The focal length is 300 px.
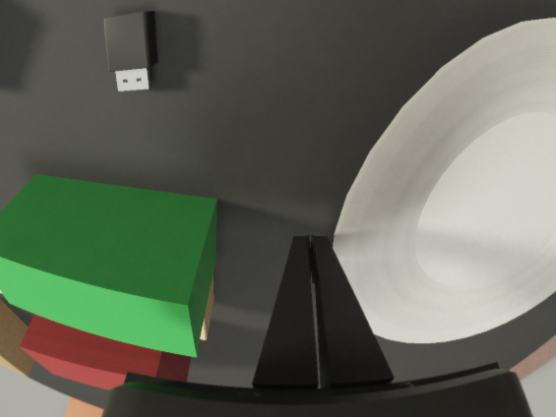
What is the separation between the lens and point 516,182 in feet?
0.418

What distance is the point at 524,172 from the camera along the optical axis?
0.123 meters

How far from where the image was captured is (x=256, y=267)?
17.2 centimetres

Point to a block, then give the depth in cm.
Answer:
(106, 260), 10.2 cm

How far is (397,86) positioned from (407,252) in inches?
3.60

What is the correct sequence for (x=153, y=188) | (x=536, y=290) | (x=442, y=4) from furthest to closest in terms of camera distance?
(x=536, y=290), (x=153, y=188), (x=442, y=4)

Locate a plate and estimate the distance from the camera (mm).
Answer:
(479, 188), 131 mm

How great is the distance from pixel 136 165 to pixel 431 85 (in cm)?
12.9

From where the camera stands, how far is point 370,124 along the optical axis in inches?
4.64

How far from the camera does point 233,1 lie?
0.293ft

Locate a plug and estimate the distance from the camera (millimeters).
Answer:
(131,48), 90 millimeters

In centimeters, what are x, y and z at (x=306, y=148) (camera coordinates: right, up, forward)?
(1.2, 2.5, 12.6)

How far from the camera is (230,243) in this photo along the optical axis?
0.161m

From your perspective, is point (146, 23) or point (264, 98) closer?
point (146, 23)

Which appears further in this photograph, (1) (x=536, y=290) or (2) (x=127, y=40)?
(1) (x=536, y=290)

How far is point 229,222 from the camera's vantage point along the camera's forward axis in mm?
152

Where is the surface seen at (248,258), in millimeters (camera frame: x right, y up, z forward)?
(-17, -28, 167)

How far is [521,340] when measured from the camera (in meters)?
0.272

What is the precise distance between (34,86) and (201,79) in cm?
8.8

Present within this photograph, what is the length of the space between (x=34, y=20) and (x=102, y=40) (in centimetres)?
4.2
